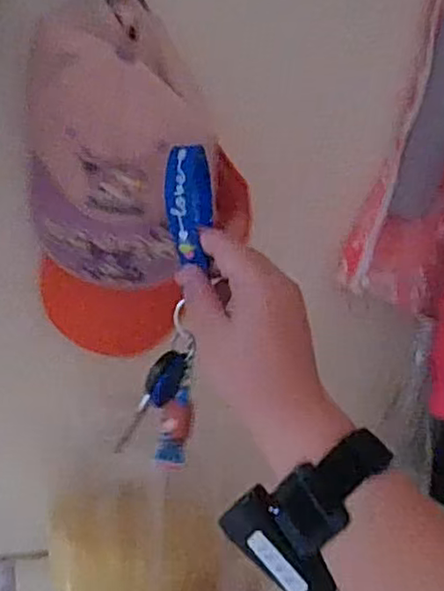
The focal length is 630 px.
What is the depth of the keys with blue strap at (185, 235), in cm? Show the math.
Edge pixels: (205, 157), (154, 456)
True size ≈ 19.4 cm
Size in pixels = √((205 - 154)² + (456 - 157)²) = 303 px
Depth = focal length · true size / size in pixels = 630 · 19.4 / 303 = 40.3 cm
